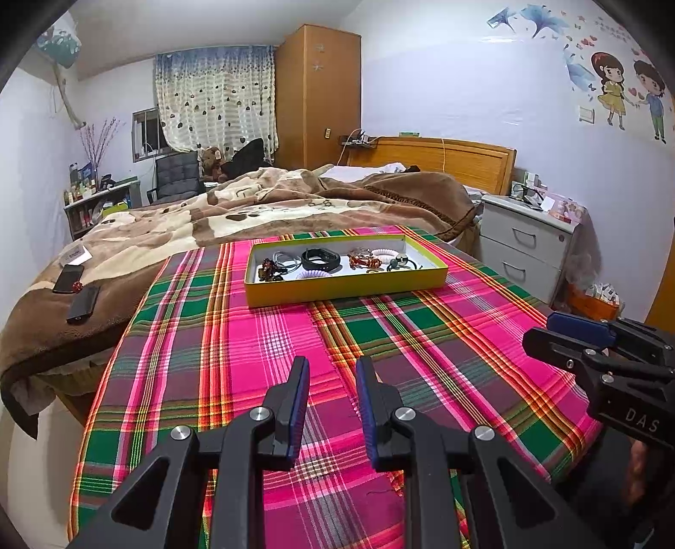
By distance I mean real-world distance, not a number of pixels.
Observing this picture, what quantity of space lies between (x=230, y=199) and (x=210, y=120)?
1.62 meters

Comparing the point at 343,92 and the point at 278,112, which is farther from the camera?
the point at 278,112

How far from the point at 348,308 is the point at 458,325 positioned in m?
0.14

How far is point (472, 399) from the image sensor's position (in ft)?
0.62

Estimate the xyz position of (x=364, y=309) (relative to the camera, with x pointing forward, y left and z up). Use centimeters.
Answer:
(31.7, -3.3, -4.3)

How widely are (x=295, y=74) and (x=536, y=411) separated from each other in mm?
2575

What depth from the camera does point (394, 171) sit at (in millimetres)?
1675

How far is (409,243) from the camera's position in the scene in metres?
0.47

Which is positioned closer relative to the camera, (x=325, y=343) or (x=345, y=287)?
(x=325, y=343)

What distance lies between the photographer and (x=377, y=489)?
12.4 centimetres

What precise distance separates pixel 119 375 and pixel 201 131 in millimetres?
2739

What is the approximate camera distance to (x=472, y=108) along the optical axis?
3.970 ft

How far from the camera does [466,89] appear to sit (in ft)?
3.89

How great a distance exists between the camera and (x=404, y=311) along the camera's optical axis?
315 millimetres

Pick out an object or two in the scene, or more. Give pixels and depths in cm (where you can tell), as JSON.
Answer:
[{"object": "pale purple coil ring", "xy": [313, 275]}, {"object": "shallow yellow box", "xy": [351, 289], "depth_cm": 33.6}, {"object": "brown blanket", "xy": [167, 236], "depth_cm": 73.9}]

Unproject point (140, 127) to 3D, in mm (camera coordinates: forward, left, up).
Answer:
(1788, 1973, 1555)

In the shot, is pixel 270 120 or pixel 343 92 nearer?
pixel 343 92

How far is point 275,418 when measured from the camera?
0.239ft
